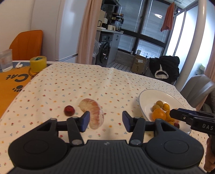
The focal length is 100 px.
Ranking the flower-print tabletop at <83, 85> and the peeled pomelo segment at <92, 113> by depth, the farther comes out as the flower-print tabletop.
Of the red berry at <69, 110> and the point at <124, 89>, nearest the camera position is the red berry at <69, 110>.
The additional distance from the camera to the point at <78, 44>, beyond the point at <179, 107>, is 29 inches.
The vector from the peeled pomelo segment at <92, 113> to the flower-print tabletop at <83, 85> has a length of 5 inches.
